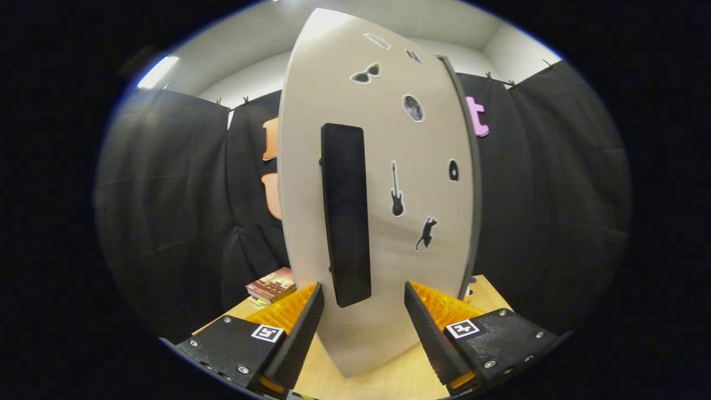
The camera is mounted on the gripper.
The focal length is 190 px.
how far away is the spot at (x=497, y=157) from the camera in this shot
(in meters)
The camera depth at the spot at (x=497, y=157) is 0.673 metres.
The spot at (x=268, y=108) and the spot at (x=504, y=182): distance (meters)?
The actual distance between the spot at (x=268, y=108) and the spot at (x=504, y=182) is close to 1.373 metres.
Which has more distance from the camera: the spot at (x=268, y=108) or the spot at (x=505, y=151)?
Ranking the spot at (x=505, y=151) and the spot at (x=268, y=108) by depth, the farther comes out as the spot at (x=268, y=108).
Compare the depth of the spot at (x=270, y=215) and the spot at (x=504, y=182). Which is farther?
Between the spot at (x=270, y=215) and the spot at (x=504, y=182), the object deeper in the scene is the spot at (x=270, y=215).
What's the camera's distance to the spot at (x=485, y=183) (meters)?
Seen from the camera, the spot at (x=485, y=183) lies at a depth of 0.696 metres.
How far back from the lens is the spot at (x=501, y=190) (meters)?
The picture puts the spot at (x=501, y=190) at a depth of 0.675 metres.
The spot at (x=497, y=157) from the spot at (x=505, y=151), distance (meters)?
The distance from the spot at (x=497, y=157) to the spot at (x=505, y=151) is 0.069 metres.
